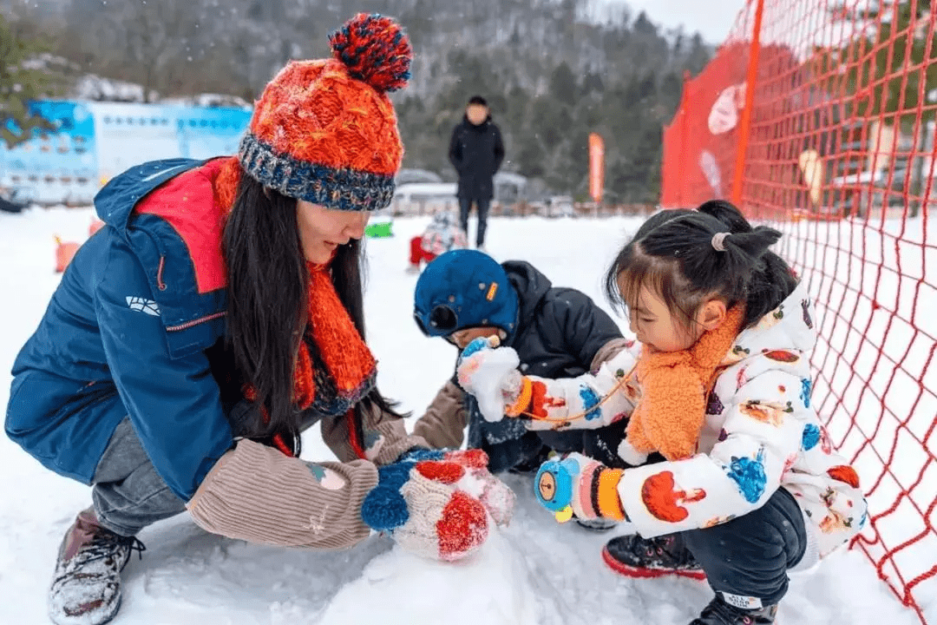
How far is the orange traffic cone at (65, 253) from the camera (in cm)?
448.2
